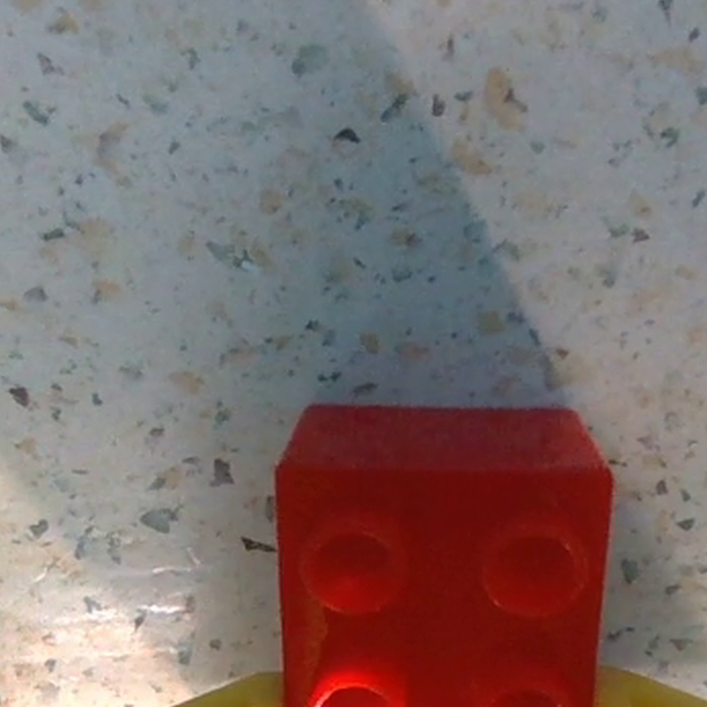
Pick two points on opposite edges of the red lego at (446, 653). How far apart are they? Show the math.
Real size ~ 3.1 cm
Edges: (285, 653), (595, 653)
Size in pixels = 595 - 285 = 310 px
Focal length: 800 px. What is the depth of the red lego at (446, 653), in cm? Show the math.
Distance from the camera = focal length * real size / size in pixels = 800 * 3.1 / 310 = 8.0 cm
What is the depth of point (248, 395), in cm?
9.1
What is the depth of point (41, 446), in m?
0.09
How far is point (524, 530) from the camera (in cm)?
7.4
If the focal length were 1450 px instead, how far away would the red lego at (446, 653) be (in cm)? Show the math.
Distance from the camera = focal length * real size / size in pixels = 1450 * 3.1 / 310 = 14.5 cm
